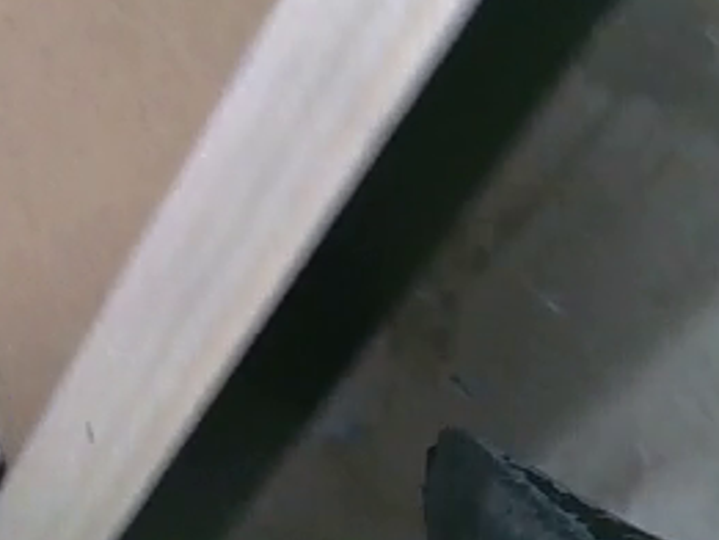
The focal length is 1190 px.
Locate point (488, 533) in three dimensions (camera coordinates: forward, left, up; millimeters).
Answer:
(126, -13, -27)

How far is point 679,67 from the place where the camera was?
0.187m

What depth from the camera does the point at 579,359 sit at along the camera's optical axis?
0.641 ft

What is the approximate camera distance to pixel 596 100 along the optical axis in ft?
0.633

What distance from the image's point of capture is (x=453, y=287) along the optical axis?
0.671ft

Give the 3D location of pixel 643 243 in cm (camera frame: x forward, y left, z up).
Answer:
(19.1, -4.2, 0.4)

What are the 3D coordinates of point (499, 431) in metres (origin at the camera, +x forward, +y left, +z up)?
(0.201, -0.022, -0.026)

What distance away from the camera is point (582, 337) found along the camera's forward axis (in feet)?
0.639

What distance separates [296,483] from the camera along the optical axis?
8.60 inches

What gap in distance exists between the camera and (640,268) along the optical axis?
0.191 meters

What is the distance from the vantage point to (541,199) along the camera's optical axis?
0.197 meters

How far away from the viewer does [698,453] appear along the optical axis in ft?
0.616

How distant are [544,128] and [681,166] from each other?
22 mm
